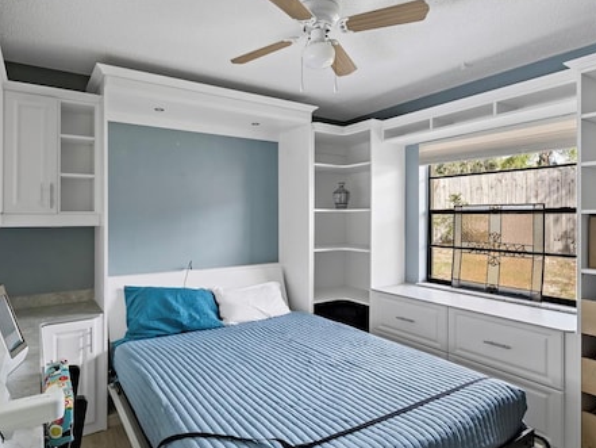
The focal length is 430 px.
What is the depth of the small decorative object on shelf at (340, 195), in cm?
429.3
